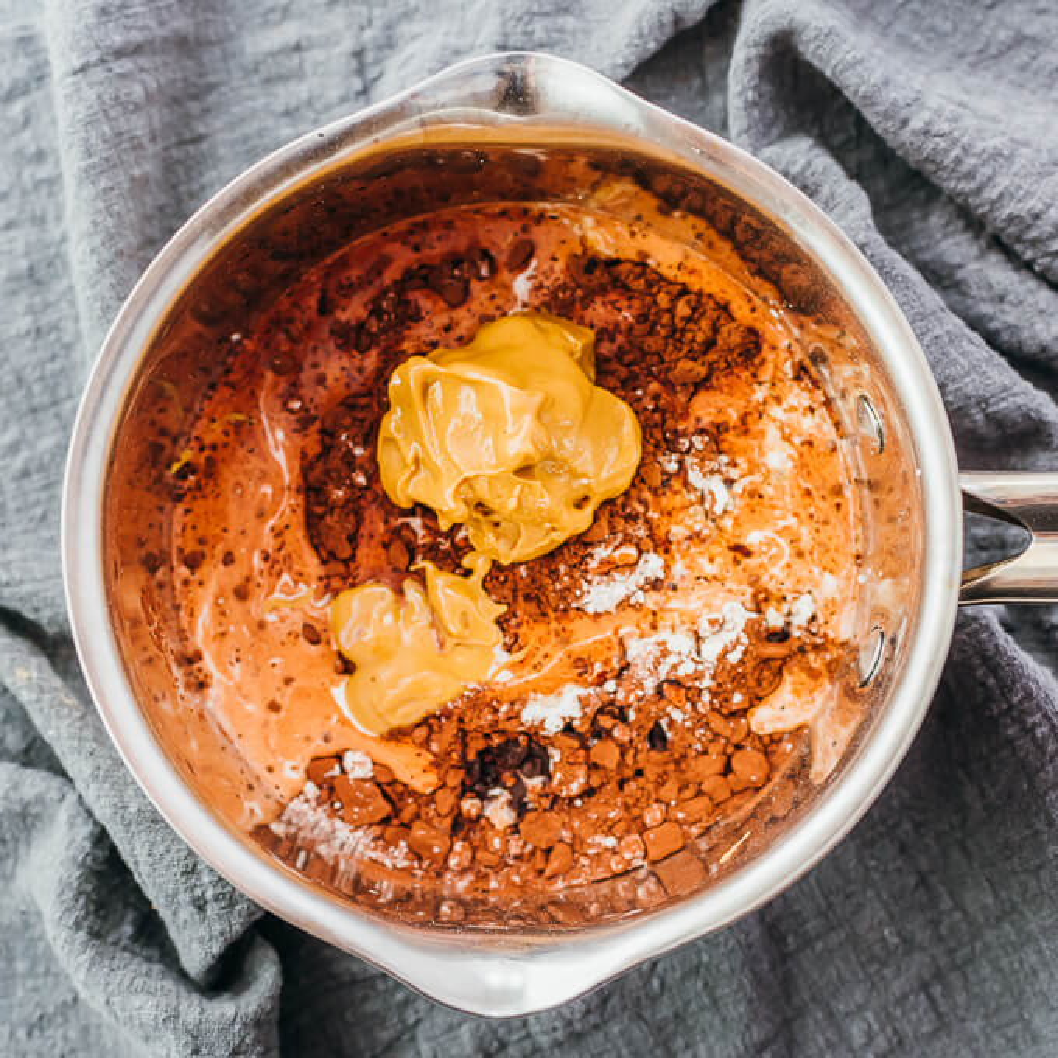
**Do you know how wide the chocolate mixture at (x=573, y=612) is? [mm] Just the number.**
137

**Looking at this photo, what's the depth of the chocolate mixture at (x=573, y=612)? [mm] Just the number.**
322

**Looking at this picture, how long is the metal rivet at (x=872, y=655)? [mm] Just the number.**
11

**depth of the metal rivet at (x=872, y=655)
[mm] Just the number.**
308

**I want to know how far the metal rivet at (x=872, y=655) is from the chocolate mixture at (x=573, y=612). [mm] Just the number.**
57

